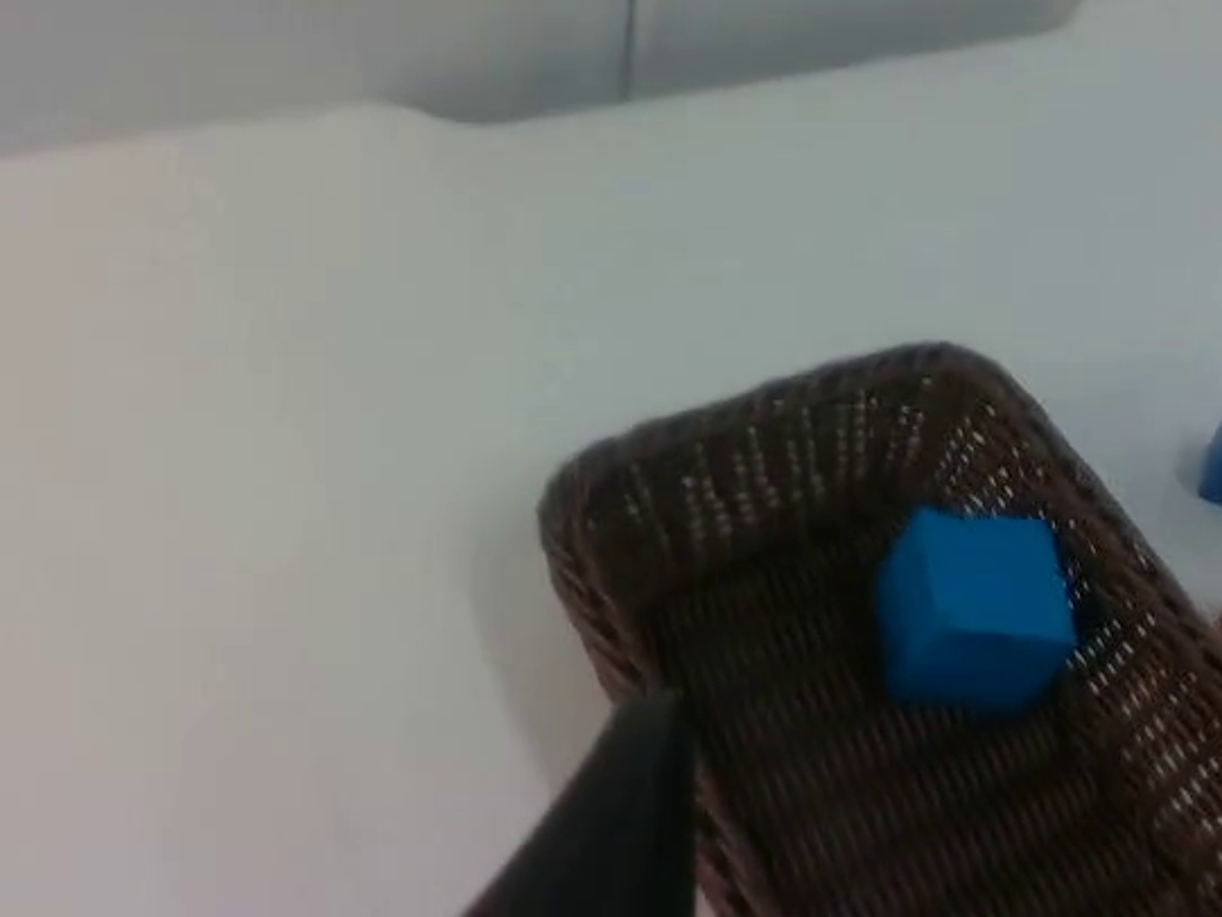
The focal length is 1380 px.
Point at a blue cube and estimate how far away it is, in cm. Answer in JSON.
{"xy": [974, 608], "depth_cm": 45.9}
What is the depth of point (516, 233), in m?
0.636
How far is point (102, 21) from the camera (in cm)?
58.8
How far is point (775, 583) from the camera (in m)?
0.524
